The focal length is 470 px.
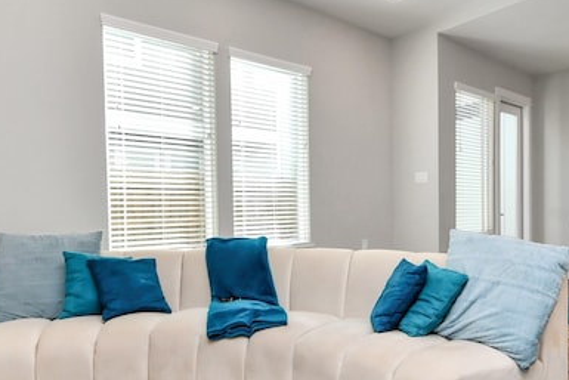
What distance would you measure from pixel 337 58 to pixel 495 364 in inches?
146

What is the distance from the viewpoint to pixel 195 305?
3.01 metres

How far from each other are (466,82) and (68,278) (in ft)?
14.9

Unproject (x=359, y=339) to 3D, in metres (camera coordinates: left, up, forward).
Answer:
(-0.35, -0.70, 2.15)

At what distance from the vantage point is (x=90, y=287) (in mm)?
2796

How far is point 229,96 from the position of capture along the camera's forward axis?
4.09 m

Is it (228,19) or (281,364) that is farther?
(228,19)

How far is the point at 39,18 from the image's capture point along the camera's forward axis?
3.27 meters

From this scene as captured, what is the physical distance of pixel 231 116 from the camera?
4.11 m

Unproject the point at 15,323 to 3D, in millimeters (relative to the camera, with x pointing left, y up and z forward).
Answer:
(1439, -718, 2602)

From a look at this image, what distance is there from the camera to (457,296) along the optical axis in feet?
7.25

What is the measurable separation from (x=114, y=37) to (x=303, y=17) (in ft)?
6.21

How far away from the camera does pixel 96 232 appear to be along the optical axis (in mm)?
3137

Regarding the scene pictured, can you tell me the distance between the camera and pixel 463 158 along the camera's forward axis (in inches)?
211

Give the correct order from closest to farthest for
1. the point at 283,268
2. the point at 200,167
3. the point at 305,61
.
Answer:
the point at 283,268, the point at 200,167, the point at 305,61

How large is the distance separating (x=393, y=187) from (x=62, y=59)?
351 centimetres

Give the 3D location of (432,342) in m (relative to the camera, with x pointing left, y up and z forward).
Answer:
(-0.66, -0.68, 2.05)

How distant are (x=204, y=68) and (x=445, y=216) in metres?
2.89

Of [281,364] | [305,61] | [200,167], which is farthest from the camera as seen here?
[305,61]

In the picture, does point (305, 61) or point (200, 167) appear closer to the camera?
point (200, 167)

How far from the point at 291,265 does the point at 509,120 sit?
4602mm

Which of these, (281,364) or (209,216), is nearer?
(281,364)

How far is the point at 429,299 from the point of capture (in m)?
2.22
